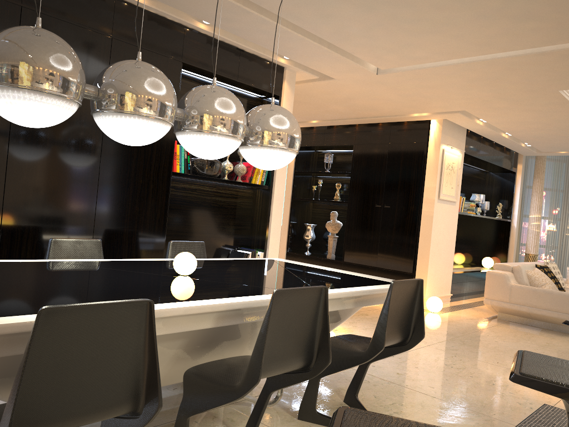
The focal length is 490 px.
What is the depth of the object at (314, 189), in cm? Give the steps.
Opposite edges: (322, 179), (318, 199)
Physical span: about 34.7 cm
Span in the image = sqrt((322 - 318)^2 + (199 - 179)^2) = 20 px
Depth = focal length * physical span / span in the image = 490 * 34.7 / 20 = 850.1 cm
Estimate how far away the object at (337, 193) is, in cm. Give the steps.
Opposite edges: (338, 182), (336, 201)
Physical span: about 31.1 cm
Span in the image = sqrt((338 - 336)^2 + (201 - 182)^2) = 19 px
Depth = focal length * physical span / span in the image = 490 * 31.1 / 19 = 802.1 cm
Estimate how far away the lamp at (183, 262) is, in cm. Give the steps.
Opposite edges: (172, 264), (197, 263)
Physical span: about 13.1 cm
Span in the image = sqrt((197 - 172)^2 + (264 - 263)^2) = 25 px
Depth = focal length * physical span / span in the image = 490 * 13.1 / 25 = 256.8 cm
